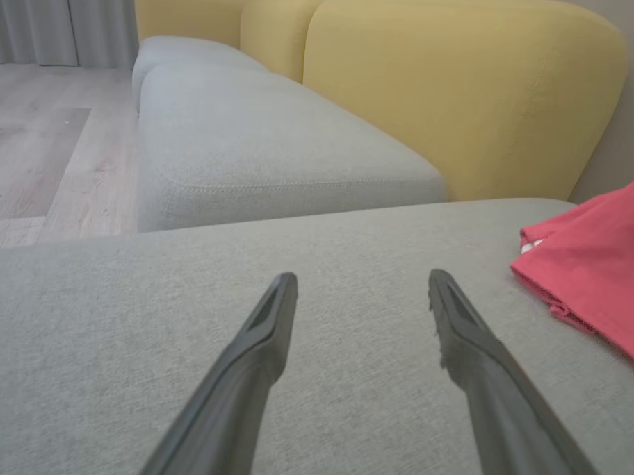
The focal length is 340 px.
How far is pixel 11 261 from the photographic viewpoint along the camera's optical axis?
27.4cm

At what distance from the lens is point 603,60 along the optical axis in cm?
56.3

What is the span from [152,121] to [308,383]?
723mm

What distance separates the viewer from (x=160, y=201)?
0.519 m

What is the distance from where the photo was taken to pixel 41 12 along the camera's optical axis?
108.69 inches

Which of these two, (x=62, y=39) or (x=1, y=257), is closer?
(x=1, y=257)

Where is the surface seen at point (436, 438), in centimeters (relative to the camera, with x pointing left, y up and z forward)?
(-6.0, -10.2, 16.0)

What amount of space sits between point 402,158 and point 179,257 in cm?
53.6

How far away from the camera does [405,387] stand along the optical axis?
184mm

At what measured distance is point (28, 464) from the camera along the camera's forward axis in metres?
0.144

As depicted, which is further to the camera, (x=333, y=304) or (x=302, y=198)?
(x=302, y=198)

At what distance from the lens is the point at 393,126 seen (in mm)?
918

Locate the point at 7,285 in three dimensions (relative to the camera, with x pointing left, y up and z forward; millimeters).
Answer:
(209, -32, 247)

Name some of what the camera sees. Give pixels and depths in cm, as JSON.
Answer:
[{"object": "yellow backrest", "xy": [459, 92], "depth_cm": 70.2}, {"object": "wooden floor", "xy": [0, 148], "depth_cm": 138.1}]

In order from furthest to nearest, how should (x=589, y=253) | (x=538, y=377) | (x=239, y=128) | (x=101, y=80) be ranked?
(x=101, y=80)
(x=239, y=128)
(x=589, y=253)
(x=538, y=377)

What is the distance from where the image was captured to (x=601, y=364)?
0.208 meters

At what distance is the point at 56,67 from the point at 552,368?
372.4cm

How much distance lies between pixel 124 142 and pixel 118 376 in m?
1.633
